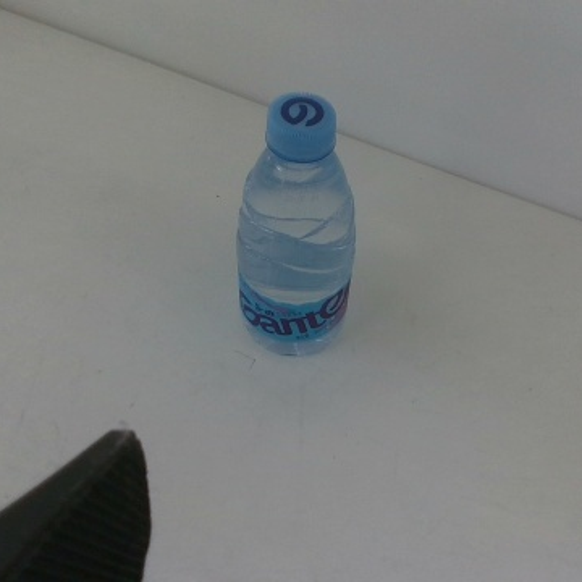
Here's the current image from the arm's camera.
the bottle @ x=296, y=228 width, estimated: 6 centimeters
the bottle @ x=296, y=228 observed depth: 36 centimeters
